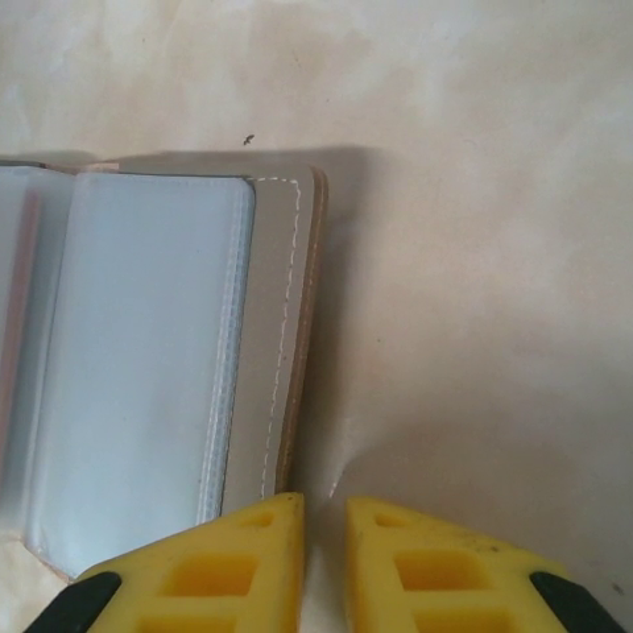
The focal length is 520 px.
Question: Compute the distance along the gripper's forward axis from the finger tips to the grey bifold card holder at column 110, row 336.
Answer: Around 29 mm to go.

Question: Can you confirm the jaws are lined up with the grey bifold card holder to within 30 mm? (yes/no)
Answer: No

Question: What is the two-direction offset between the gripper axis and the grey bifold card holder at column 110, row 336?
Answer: The gripper should go 46 mm to the left and 22 mm up.

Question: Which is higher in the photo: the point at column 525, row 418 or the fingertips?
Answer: The point at column 525, row 418 is higher in the photo.

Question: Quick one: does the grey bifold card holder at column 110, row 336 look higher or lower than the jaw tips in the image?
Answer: In the image, the grey bifold card holder at column 110, row 336 appears higher than the jaw tips.

